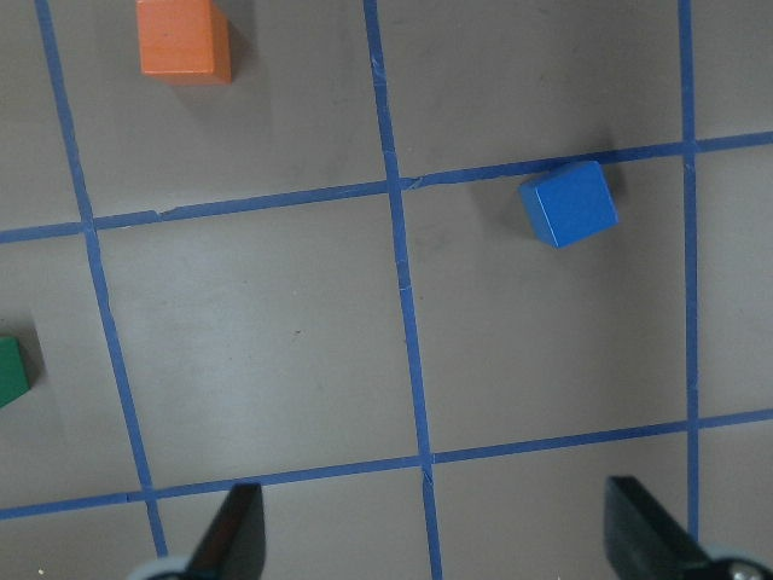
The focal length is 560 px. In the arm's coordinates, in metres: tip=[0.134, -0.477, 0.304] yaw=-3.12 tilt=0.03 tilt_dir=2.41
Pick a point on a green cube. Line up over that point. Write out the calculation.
Green cube: at (15, 386)
Where the gripper would land: (396, 311)
Offset right in the picture ~ -0.309 m
Offset up in the picture ~ -0.048 m
Picture right, in the arm's axes = (cos(yaw), sin(yaw)) = (cos(-3.12), sin(-3.12)) = (-1.000, -0.022)
Picture up, in the arm's axes = (-sin(yaw), cos(yaw)) = (0.022, -1.000)
Move = offset right * picture right + offset up * picture up = -0.309 * (-1.000, -0.022) + (-0.048) * (0.022, -1.000) = (0.308, 0.055) m
Target = tip + move = (0.134, -0.477) + (0.308, 0.055) = (0.442, -0.422) m
Length of the move = sqrt(0.308**2 + 0.055**2) = 0.313 m
Already lined up (within 0.02 m)? 0.313 >= 0.02, so no
